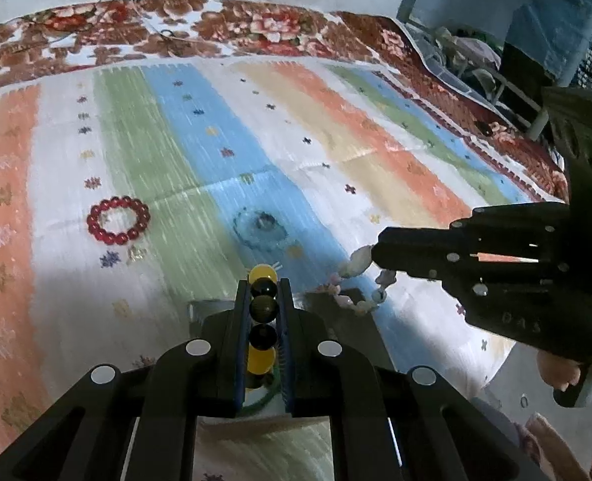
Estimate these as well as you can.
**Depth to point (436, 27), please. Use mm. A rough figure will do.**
Its depth is about 1285 mm.

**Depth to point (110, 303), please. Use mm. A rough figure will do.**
Its depth is about 239 mm.

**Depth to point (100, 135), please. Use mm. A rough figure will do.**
Its depth is about 364 mm.

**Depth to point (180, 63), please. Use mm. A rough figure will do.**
Its depth is about 574 mm.

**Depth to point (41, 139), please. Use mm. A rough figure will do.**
Its depth is about 321 mm.

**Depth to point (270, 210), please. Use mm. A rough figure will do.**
Its depth is about 374 mm.

